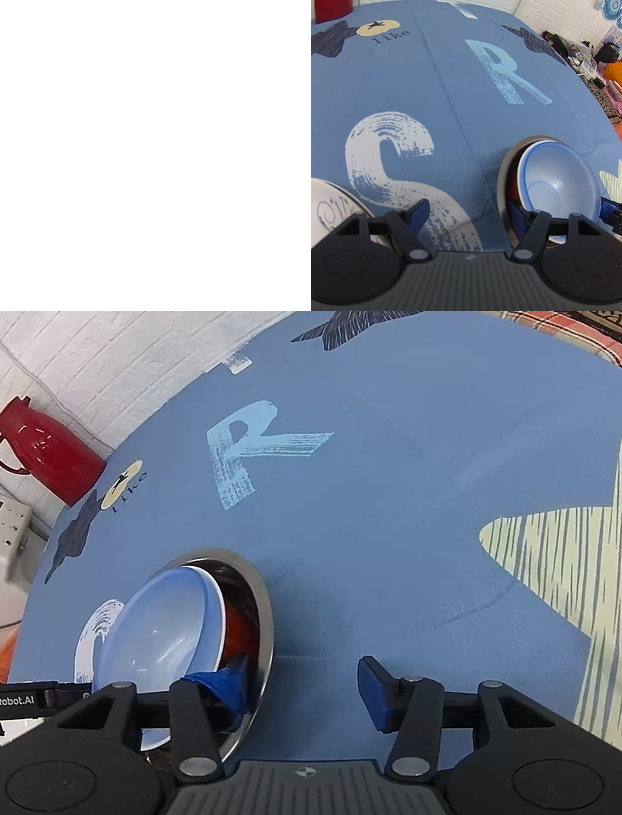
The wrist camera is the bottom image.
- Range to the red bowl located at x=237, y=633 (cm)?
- 14.7 cm
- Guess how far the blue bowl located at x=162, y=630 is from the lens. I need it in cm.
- 18.4 cm
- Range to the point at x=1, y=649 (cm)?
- 72.3 cm
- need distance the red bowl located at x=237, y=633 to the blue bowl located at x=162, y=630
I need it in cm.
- 6.3 cm
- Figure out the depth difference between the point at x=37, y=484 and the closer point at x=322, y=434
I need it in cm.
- 43.1 cm
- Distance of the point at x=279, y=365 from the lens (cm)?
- 47.9 cm
